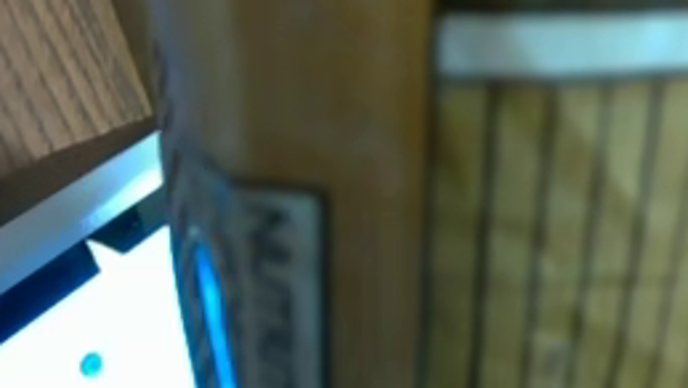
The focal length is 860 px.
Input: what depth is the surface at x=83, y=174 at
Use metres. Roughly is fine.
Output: Roughly 0.15 metres from the viewpoint.
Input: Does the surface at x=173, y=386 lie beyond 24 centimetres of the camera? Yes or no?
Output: no
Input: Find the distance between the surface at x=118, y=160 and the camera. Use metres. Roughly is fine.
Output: The surface at x=118, y=160 sits about 0.15 metres away.
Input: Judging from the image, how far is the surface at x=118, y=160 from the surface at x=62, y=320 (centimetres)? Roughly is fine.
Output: The distance is about 3 centimetres.
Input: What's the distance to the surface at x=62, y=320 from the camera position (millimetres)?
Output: 140 millimetres.
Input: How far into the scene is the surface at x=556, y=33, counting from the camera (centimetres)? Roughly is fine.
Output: I'd say 5 centimetres.
